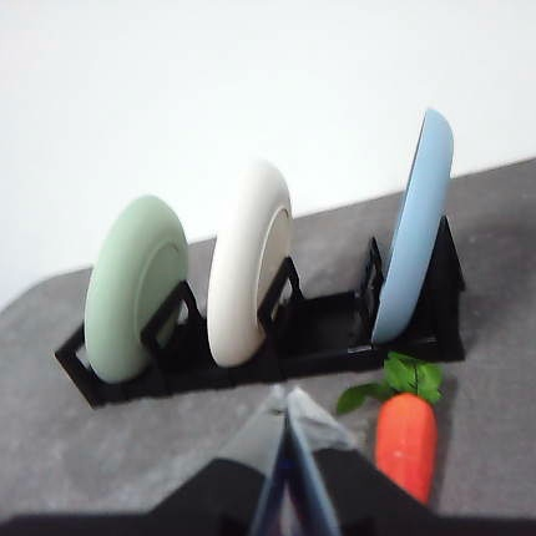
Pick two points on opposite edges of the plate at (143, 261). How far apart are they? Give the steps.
Physical span: about 17.8 cm
Opposite edges: (96, 371), (167, 206)
Apparent span = sqrt((167 - 96)^2 + (371 - 206)^2) = 180 px
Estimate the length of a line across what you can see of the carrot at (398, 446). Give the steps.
Physical span: about 3.8 cm
Opposite edges: (376, 444), (434, 450)
Apparent span = sqrt((434 - 376)^2 + (450 - 444)^2) = 58 px
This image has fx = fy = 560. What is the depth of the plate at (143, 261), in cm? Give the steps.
Depth = focal length * physical span / apparent span = 560 * 17.8 / 180 = 55.4 cm
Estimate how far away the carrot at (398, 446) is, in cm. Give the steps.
Depth = focal length * physical span / apparent span = 560 * 3.8 / 58 = 36.7 cm
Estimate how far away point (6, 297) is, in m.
1.14
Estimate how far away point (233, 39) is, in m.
0.76
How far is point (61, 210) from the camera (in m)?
1.00
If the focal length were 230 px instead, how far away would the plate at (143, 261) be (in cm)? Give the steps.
Depth = focal length * physical span / apparent span = 230 * 17.8 / 180 = 22.7 cm
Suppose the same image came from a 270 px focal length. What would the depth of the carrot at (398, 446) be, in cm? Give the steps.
Depth = focal length * physical span / apparent span = 270 * 3.8 / 58 = 17.7 cm
